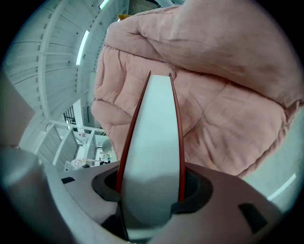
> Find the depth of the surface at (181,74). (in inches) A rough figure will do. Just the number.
9
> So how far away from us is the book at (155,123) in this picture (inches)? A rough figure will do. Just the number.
4
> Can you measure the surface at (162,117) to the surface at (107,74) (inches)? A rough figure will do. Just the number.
19
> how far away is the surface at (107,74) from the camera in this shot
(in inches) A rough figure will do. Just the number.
14
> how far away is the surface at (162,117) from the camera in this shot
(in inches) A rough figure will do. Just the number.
4
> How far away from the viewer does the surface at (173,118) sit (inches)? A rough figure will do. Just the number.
4
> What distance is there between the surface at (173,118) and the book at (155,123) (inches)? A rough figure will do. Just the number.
1
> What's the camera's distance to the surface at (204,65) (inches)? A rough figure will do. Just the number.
4
